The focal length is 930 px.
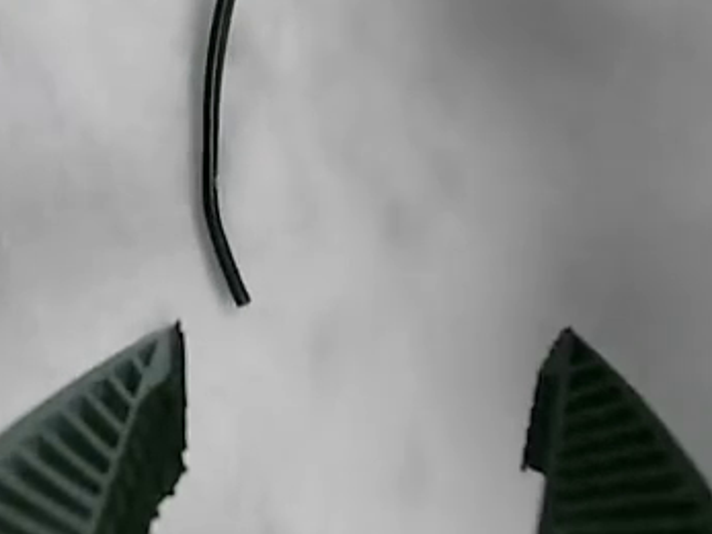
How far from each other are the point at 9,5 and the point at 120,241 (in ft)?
0.17

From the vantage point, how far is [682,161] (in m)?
0.19

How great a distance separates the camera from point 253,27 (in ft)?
0.57

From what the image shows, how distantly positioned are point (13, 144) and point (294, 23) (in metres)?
0.06

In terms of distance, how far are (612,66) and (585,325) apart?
51mm

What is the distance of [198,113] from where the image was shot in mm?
175

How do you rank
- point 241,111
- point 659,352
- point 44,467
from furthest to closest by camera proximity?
point 659,352 → point 241,111 → point 44,467

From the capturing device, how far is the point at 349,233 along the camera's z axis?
18.4cm

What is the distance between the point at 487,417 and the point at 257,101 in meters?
0.08

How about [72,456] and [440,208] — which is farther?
[440,208]

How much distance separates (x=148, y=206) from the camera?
17.8cm

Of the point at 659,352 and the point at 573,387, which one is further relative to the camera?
the point at 659,352

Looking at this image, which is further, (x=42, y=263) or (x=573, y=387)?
(x=42, y=263)

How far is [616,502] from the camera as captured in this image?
0.324 ft

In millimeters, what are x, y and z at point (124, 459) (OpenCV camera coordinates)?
(-25, 21, 101)

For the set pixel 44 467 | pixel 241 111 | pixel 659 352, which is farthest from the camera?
pixel 659 352

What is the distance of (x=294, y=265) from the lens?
0.18 m

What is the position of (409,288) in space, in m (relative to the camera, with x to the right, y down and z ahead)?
(0.010, 0.004, 0.188)

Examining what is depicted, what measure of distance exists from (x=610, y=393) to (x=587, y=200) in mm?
80

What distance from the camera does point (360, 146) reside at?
180mm

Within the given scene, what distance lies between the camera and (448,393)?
0.19m

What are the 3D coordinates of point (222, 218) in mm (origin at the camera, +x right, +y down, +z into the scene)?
(-26, -9, 181)

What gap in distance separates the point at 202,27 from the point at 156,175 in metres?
0.03
